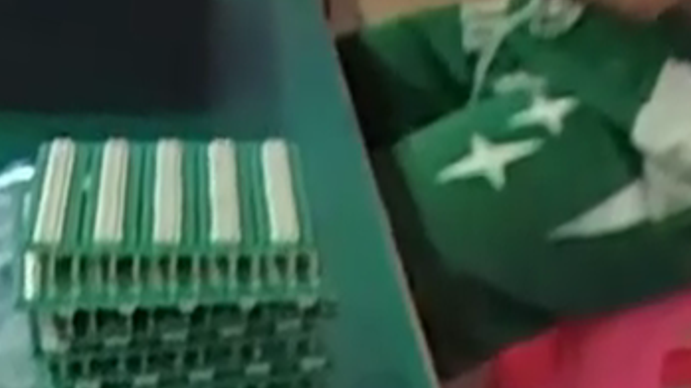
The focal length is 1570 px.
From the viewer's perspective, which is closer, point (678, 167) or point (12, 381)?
point (12, 381)

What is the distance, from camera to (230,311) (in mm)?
483

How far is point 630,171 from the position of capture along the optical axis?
130.3 cm

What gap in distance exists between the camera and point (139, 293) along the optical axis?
468mm

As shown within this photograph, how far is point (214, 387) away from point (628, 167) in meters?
0.849

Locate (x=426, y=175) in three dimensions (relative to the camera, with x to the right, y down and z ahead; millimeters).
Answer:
(66, -15, 1286)

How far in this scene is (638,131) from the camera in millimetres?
1292

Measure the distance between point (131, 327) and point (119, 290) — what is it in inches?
0.76

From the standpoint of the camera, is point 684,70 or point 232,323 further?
point 684,70

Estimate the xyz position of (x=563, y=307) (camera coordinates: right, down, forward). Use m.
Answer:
(0.185, 0.097, 1.338)

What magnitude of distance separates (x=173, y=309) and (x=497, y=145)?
84.5 centimetres

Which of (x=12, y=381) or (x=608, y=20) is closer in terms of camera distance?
(x=12, y=381)

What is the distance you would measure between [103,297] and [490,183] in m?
0.845

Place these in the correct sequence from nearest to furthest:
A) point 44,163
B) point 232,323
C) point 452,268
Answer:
point 232,323
point 44,163
point 452,268

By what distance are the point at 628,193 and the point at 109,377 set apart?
870 millimetres

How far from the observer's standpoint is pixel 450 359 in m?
1.346

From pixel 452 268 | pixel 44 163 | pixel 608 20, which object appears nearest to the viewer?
pixel 44 163

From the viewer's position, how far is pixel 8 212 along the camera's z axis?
547 millimetres

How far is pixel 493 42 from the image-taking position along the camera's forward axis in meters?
1.553

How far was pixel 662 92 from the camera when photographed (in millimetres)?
1279

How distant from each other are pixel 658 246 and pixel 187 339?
90.7cm

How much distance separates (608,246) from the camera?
4.355 feet

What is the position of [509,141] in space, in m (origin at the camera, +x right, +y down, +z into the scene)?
(0.136, -0.043, 1.307)
